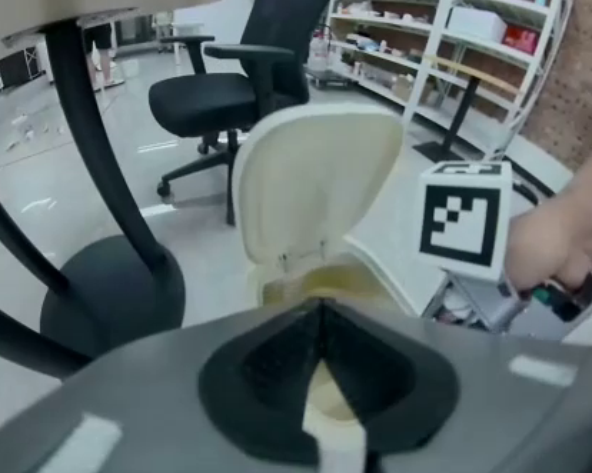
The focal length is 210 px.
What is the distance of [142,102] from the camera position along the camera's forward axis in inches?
60.56

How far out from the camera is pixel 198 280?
2.137 feet

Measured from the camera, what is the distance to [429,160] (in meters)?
1.27

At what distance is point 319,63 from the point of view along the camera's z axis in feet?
7.24

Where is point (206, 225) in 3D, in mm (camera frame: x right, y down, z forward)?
(-334, -36, 783)

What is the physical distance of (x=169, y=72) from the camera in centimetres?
229.2

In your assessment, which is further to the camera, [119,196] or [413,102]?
[413,102]

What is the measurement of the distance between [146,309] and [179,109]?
0.57 meters

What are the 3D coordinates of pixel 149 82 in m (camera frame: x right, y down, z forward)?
(-1.858, -1.795, 1.955)

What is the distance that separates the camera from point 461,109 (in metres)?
1.05

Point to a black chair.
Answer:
(239, 93)

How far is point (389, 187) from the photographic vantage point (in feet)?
3.39

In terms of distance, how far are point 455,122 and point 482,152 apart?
0.74m

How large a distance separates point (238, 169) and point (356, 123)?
110mm

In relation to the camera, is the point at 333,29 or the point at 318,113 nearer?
the point at 318,113

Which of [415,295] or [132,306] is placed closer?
[132,306]

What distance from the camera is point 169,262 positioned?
25.90 inches

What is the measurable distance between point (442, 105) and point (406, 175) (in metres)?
1.66
